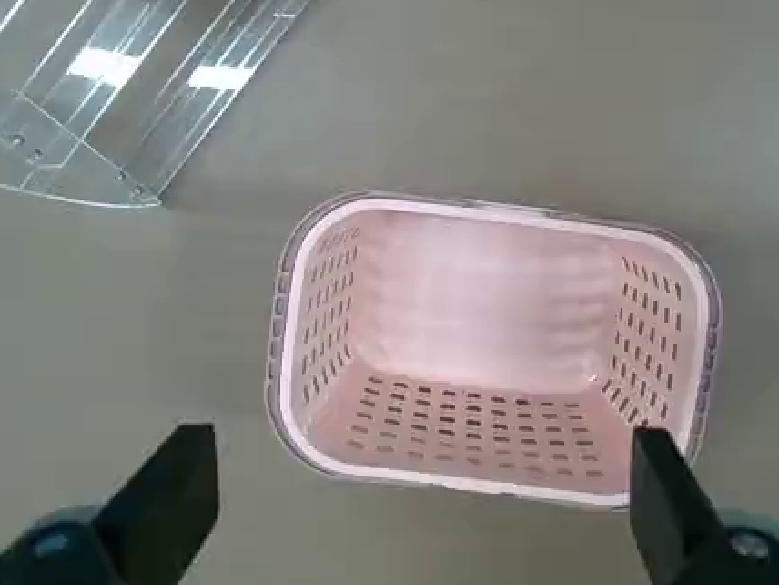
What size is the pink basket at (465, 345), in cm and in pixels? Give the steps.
Real size ≈ 29.4 cm
Opposite edges: (274, 324), (708, 374)
Apparent size = √((708 − 274)² + (374 − 324)²) = 437 px
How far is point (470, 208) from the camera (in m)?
0.479
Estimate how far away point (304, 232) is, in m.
0.468
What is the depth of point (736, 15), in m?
0.633
